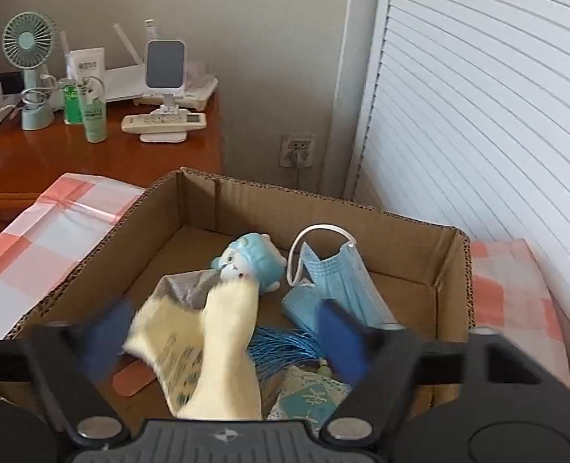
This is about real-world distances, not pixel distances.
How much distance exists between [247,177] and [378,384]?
1008 mm

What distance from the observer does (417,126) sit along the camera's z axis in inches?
27.79

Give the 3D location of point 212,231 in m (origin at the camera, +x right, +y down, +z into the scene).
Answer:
(-0.067, 0.000, 0.387)

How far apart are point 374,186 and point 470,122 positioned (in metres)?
0.378

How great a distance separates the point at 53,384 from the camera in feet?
0.204

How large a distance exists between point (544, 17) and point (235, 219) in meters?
0.407

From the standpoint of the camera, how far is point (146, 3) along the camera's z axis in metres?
0.738

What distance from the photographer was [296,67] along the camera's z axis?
889mm

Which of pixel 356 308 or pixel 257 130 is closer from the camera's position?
pixel 356 308

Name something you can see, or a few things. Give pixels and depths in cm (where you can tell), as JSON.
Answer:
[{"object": "pale yellow plush duck", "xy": [223, 357]}, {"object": "wooden nightstand", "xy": [81, 164]}, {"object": "small green fan", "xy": [29, 44], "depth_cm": 57.5}, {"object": "blue face mask", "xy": [340, 281], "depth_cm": 26.3}]

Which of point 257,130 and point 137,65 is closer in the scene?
point 137,65

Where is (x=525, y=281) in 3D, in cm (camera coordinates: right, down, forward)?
(25.2, 5.4, 38.9)

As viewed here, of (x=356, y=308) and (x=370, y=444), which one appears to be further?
(x=356, y=308)

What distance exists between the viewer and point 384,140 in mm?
850

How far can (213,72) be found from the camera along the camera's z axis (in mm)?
865

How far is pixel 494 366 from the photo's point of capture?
3.31 inches

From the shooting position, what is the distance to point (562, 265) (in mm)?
383

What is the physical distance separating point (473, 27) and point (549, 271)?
1.120 feet
